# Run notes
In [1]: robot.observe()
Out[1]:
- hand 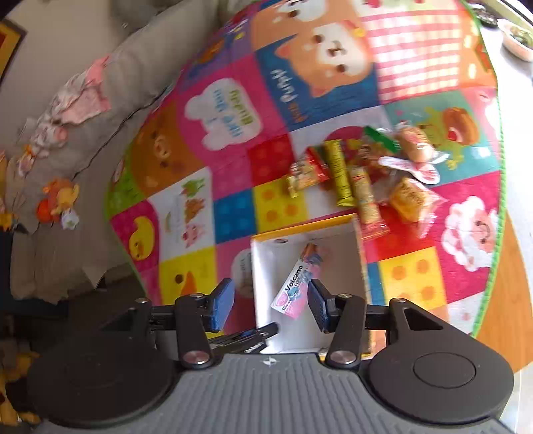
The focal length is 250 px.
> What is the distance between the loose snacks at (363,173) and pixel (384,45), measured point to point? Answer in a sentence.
distance from the loose snacks at (363,173) to pixel (384,45) is roughly 9.3 in
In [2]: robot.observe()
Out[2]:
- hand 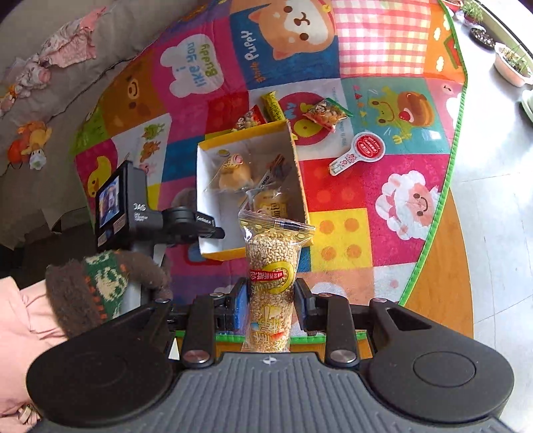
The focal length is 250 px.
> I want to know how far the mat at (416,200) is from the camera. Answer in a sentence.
The image puts the mat at (416,200) at a depth of 14.4 in.
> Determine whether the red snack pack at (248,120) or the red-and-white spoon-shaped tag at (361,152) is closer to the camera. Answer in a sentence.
Between the red-and-white spoon-shaped tag at (361,152) and the red snack pack at (248,120), the nearer to the camera turns out to be the red-and-white spoon-shaped tag.
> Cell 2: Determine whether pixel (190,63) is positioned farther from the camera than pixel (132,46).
no
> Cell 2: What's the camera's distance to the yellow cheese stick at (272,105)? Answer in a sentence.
The distance between the camera and the yellow cheese stick at (272,105) comes out to 17.5 in.
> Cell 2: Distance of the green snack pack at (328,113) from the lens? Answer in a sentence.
The estimated depth of the green snack pack at (328,113) from the camera is 16.4 in.
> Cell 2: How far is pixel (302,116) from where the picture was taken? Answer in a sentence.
The distance between the lens and pixel (302,116) is 17.6 in.
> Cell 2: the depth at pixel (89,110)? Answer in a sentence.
Measured from the camera, pixel (89,110) is 31.6 in away.
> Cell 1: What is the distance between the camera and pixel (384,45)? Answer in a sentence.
Seen from the camera, pixel (384,45) lies at a depth of 12.0 in.
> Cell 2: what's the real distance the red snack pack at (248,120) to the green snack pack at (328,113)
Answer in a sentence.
The distance of the red snack pack at (248,120) from the green snack pack at (328,113) is about 6.0 in.
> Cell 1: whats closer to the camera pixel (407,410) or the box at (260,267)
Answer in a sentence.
When pixel (407,410) and the box at (260,267) are compared by distance to the camera, the closer is pixel (407,410).
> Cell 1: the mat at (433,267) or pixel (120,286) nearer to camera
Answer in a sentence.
From the camera's viewpoint, the closer of the mat at (433,267) and pixel (120,286) is the mat at (433,267).
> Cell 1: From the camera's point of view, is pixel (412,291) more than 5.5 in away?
yes
